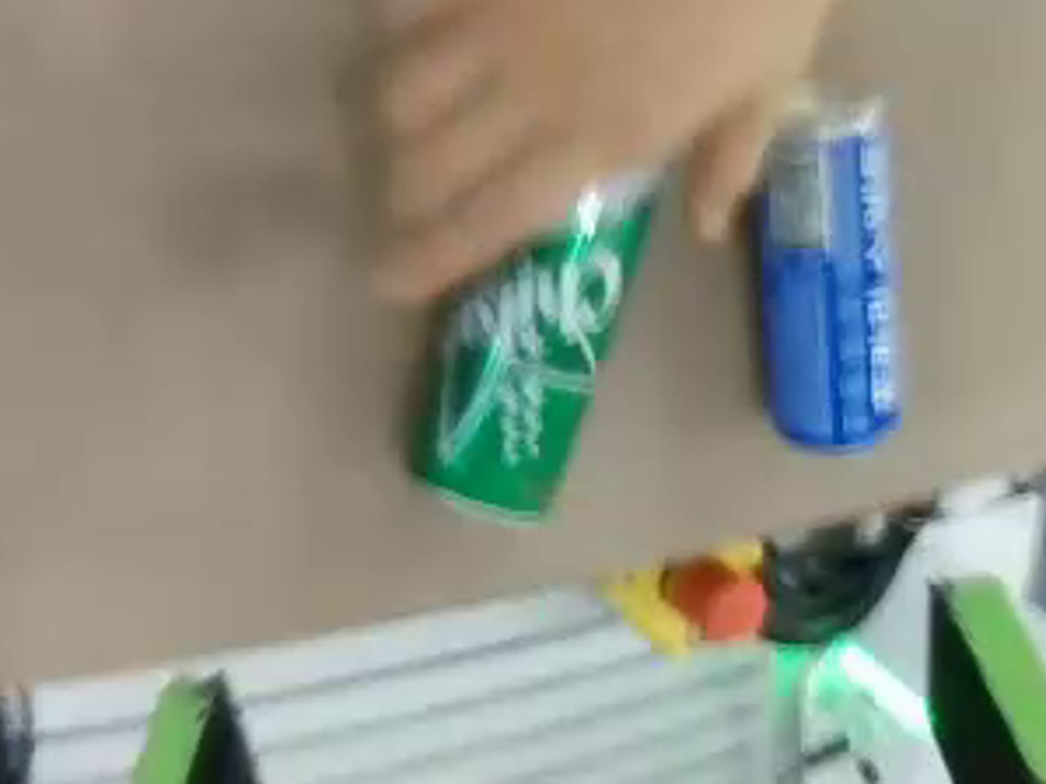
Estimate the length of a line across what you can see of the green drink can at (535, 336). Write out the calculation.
Actual span ≈ 5.1 cm
Edge pixels: (453, 308), (602, 360)
Span in pixels = √((602 - 453)² + (360 - 308)²) = 158 px
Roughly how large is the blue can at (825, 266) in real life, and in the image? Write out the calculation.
Actual span ≈ 13.5 cm
Edge pixels: (818, 103), (833, 449)
Span in pixels = √((833 - 818)² + (449 - 103)²) = 346 px
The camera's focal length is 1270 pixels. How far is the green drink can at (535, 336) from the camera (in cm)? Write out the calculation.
Depth = focal length · actual span / span in pixels = 1270 · 5.1 / 158 = 41.0 cm
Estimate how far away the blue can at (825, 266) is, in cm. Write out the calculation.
Depth = focal length · actual span / span in pixels = 1270 · 13.5 / 346 = 49.6 cm
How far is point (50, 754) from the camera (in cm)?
52.5
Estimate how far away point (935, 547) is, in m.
0.753
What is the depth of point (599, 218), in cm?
39.9
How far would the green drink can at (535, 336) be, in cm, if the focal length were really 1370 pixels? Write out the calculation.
Depth = focal length · actual span / span in pixels = 1370 · 5.1 / 158 = 44.2 cm
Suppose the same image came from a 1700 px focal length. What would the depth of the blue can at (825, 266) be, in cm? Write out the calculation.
Depth = focal length · actual span / span in pixels = 1700 · 13.5 / 346 = 66.3 cm
